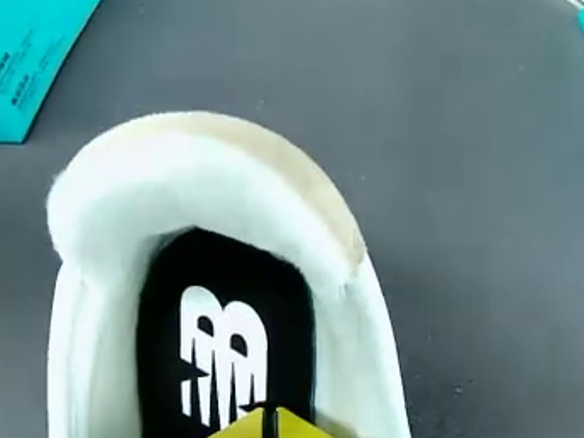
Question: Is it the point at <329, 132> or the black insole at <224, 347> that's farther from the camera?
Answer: point at <329, 132>

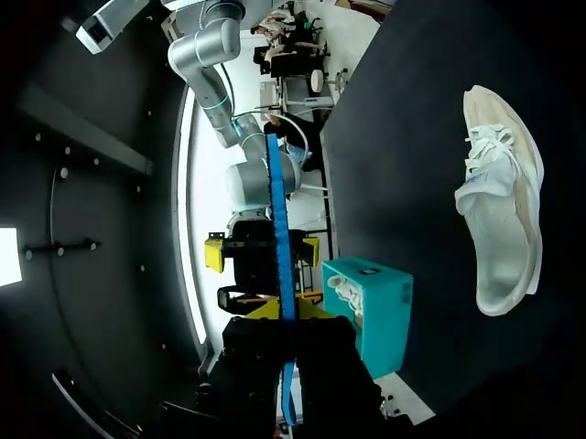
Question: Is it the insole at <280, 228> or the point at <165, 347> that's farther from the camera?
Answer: point at <165, 347>

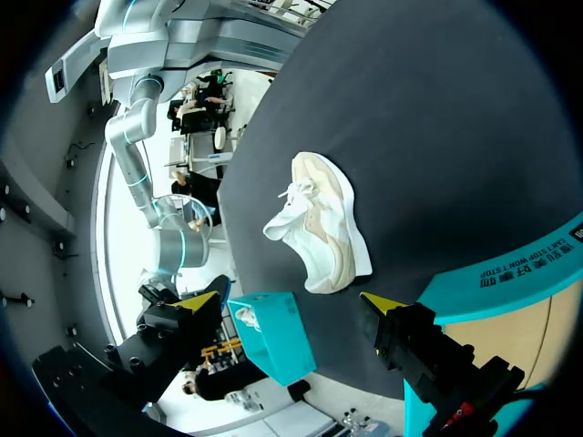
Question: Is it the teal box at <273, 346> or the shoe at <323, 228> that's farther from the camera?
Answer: teal box

